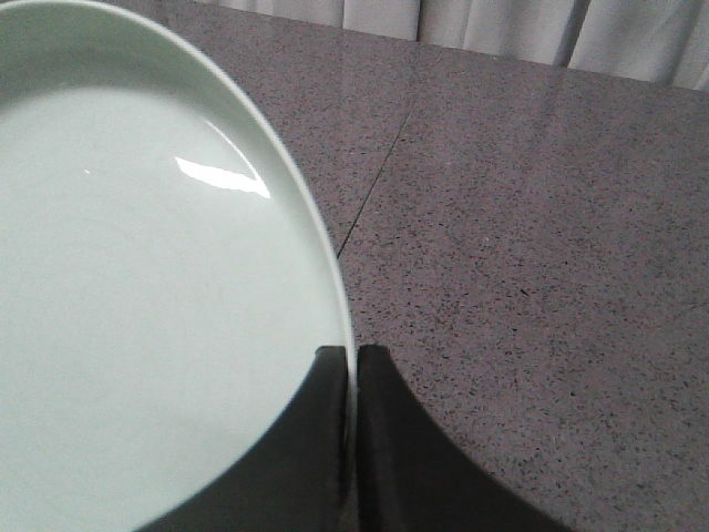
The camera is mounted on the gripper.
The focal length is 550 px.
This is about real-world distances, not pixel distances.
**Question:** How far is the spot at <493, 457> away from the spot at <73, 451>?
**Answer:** 19.7 cm

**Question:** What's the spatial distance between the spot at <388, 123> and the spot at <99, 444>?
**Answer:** 40.4 cm

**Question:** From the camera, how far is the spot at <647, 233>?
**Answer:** 40.6 cm

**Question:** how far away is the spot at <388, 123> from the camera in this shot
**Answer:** 50.0 cm

